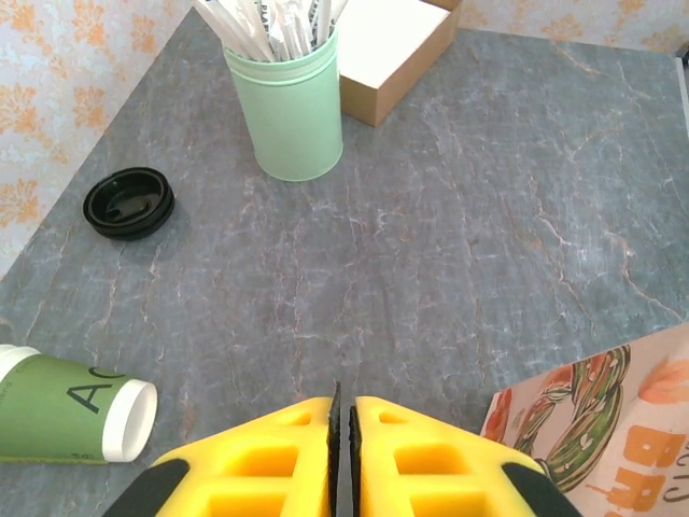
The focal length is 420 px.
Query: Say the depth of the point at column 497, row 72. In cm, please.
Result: 56.5 centimetres
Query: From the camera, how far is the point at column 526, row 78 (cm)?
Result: 55.9 centimetres
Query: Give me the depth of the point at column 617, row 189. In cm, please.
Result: 46.9 centimetres
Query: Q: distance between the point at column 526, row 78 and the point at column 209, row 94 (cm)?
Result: 42.4 centimetres
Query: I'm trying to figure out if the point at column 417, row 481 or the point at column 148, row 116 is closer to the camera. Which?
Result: The point at column 417, row 481
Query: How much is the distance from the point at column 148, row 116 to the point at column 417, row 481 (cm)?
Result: 59.4 centimetres
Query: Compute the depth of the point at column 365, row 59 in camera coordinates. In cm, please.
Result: 51.2 centimetres
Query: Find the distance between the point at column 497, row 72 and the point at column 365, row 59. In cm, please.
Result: 18.9 centimetres
